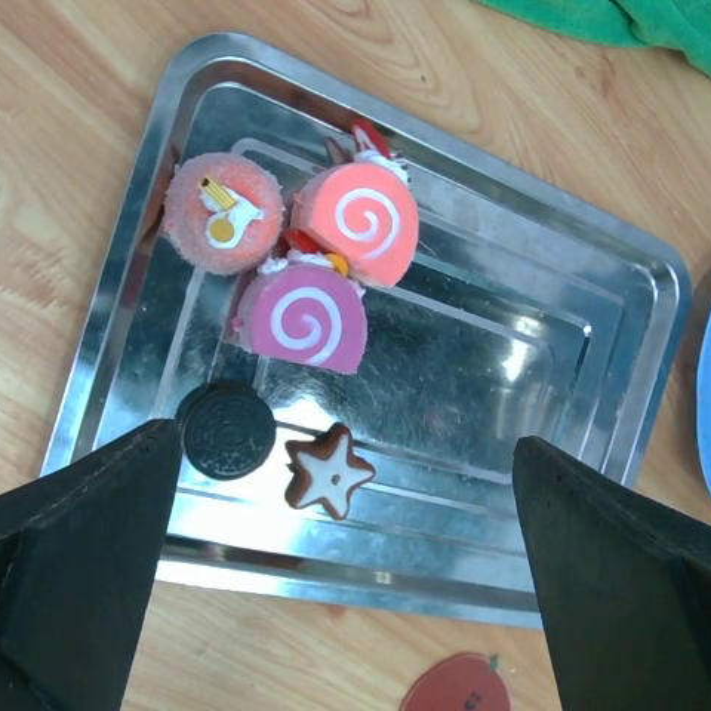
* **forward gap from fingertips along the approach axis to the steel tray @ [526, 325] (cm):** 18
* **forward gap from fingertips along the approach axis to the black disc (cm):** 10
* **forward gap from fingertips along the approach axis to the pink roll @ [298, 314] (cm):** 12
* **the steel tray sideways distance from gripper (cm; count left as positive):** -10
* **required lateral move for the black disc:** left
